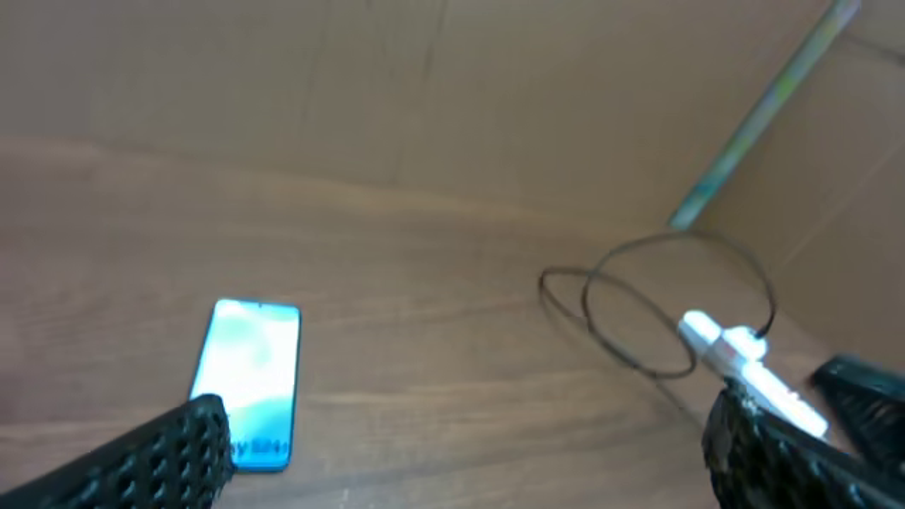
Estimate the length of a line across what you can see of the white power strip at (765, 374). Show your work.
True size ~ 23.8 cm
Endpoints: (684, 314), (826, 420)
Apparent size = sqrt((826 - 684)**2 + (420 - 314)**2) = 177 px
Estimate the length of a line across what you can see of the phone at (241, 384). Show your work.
True size ~ 7.3 cm
Endpoints: (194, 381), (295, 389)
Apparent size = sqrt((295 - 194)**2 + (389 - 381)**2) = 101 px
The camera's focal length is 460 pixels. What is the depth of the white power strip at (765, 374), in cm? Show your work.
Depth = focal length * true size / apparent size = 460 * 23.8 / 177 = 61.9 cm
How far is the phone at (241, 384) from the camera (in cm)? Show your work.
Depth = focal length * true size / apparent size = 460 * 7.3 / 101 = 33.2 cm
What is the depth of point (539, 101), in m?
0.723
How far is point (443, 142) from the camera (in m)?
0.704
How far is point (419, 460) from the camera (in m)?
0.365
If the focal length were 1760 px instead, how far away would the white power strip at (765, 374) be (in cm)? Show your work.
Depth = focal length * true size / apparent size = 1760 * 23.8 / 177 = 236.7 cm
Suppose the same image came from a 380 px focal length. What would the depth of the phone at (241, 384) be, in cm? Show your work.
Depth = focal length * true size / apparent size = 380 * 7.3 / 101 = 27.5 cm
